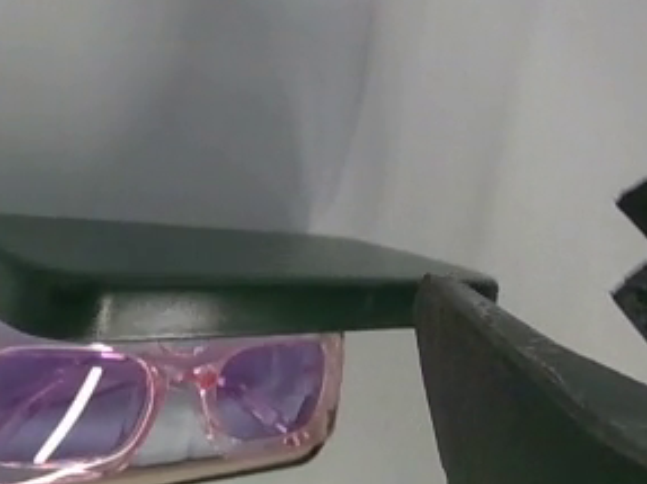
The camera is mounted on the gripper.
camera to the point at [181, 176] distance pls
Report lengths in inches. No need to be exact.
11in
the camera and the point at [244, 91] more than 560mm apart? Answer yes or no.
No
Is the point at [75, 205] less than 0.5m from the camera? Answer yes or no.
Yes
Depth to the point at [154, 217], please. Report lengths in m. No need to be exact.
0.28m
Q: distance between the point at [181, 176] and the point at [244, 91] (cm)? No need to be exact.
4cm
